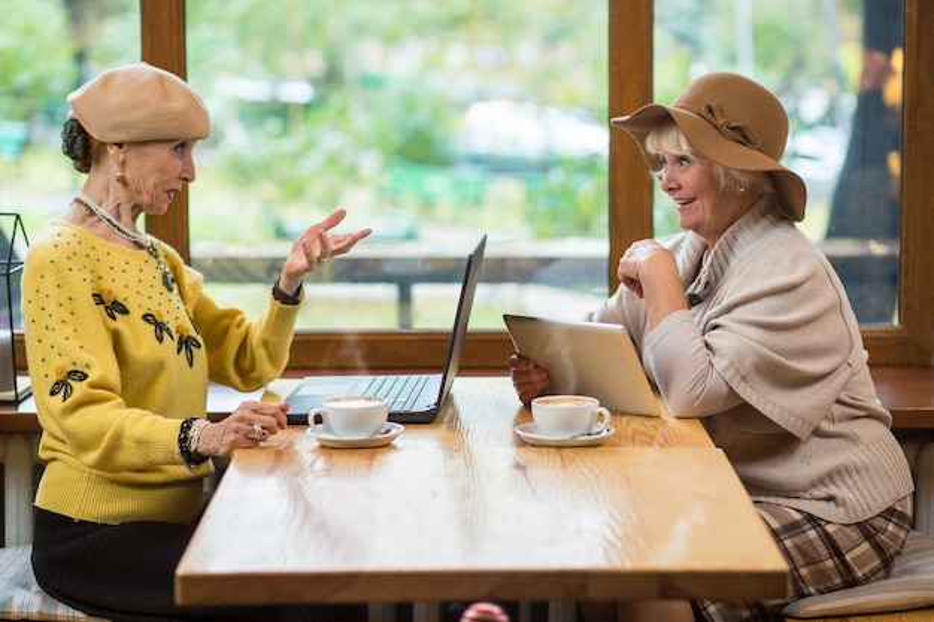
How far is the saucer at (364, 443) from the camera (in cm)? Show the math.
Edges: (307, 433), (403, 431)
Actual size ≈ 15.1 cm
Apparent size = √((403 − 307)² + (433 − 431)²) = 96 px
Focal length ≈ 2380 px
Depth = focal length × actual size ÷ apparent size = 2380 × 15.1 ÷ 96 = 374.4 cm
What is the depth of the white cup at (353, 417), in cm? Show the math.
Edges: (308, 415), (387, 417)
Actual size ≈ 12.5 cm
Apparent size = √((387 − 308)² + (417 − 415)²) = 79 px
Depth = focal length × actual size ÷ apparent size = 2380 × 12.5 ÷ 79 = 376.6 cm
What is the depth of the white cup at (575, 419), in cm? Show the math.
Edges: (532, 415), (610, 415)
Actual size ≈ 12.4 cm
Apparent size = 610 − 532 = 78 px
Depth = focal length × actual size ÷ apparent size = 2380 × 12.4 ÷ 78 = 378.4 cm
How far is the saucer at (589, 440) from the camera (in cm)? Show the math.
Edges: (515, 432), (611, 437)
Actual size ≈ 15.1 cm
Apparent size = √((611 − 515)² + (437 − 432)²) = 96 px
Depth = focal length × actual size ÷ apparent size = 2380 × 15.1 ÷ 96 = 374.4 cm
